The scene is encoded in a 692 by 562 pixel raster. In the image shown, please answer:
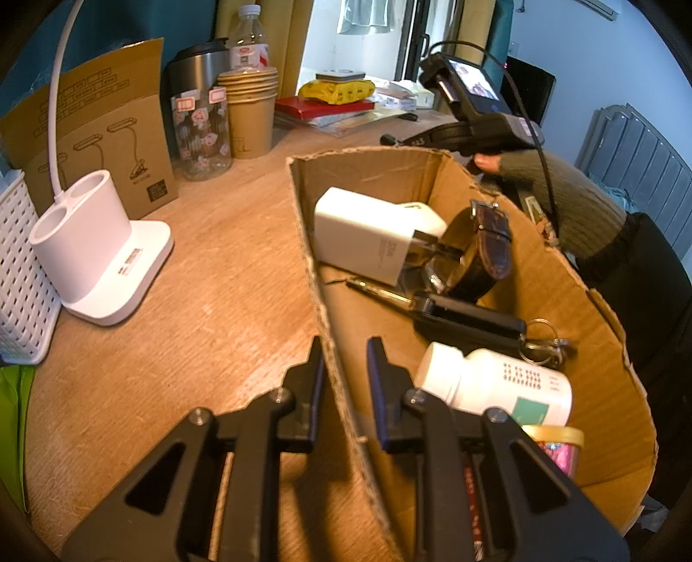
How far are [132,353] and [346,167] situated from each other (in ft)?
0.63

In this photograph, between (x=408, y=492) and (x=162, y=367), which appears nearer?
(x=408, y=492)

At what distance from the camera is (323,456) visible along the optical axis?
10.5 centimetres

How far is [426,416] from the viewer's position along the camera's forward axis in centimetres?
6.8

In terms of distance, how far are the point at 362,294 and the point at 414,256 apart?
0.140ft

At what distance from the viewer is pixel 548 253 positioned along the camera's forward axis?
0.12 m

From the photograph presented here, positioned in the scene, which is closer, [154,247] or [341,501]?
[341,501]

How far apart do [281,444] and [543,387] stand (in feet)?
0.35

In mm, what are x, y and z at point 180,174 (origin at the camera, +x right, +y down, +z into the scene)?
(-208, -134, 271)

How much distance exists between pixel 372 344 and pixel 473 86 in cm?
23.6

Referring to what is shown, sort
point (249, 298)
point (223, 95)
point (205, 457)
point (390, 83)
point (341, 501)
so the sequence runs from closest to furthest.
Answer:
point (205, 457), point (341, 501), point (249, 298), point (223, 95), point (390, 83)

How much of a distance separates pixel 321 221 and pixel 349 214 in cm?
1.8

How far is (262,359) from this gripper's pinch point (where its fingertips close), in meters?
0.04

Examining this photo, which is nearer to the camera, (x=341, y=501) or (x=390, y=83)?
(x=341, y=501)

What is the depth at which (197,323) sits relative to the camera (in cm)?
14.4

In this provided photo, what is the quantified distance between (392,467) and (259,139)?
1.148ft

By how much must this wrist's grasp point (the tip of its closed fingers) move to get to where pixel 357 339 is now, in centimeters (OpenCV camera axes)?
(0.8, -0.1, 1.7)

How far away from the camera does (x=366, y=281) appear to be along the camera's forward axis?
0.573 ft

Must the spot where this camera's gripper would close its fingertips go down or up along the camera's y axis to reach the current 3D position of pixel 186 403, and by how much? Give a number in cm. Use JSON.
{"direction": "down", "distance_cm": 3.1}

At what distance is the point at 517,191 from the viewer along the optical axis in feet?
0.63

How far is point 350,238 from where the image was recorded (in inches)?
5.99

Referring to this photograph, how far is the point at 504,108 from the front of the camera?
184 millimetres

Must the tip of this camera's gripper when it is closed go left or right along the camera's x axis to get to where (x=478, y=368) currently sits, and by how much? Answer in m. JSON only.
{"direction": "right", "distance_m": 0.057}

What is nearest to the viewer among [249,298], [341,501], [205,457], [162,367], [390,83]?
[205,457]

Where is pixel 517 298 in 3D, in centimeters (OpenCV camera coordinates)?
(10.9, 1.2, 14.1)

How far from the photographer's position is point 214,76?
0.24 meters

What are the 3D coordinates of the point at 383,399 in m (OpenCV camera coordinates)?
(0.013, 0.039, 0.080)
